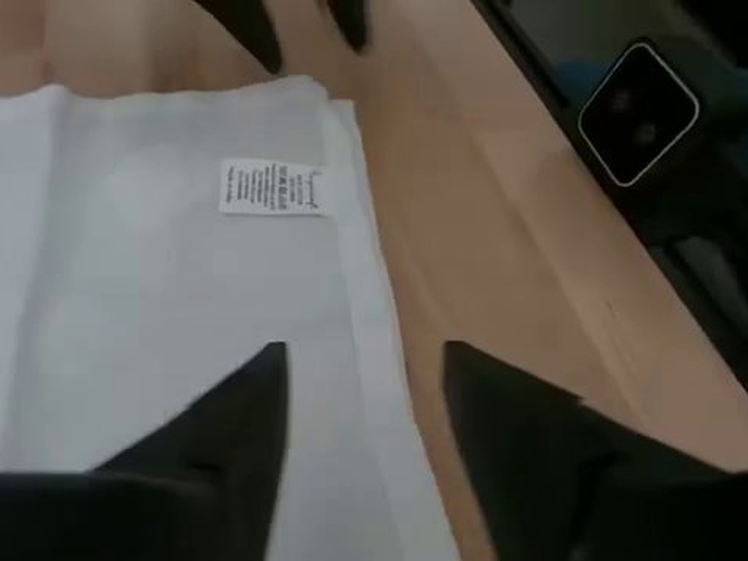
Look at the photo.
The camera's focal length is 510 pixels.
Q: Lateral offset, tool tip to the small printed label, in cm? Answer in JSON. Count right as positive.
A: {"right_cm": -3.0}
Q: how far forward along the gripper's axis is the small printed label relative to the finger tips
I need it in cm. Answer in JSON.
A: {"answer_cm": 11.8}
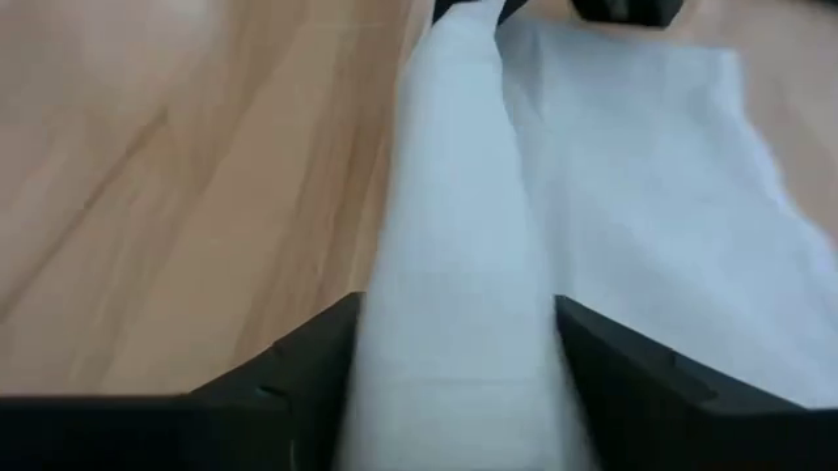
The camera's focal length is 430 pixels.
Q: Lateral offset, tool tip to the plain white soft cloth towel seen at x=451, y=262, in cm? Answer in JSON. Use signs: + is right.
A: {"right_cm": -0.4}
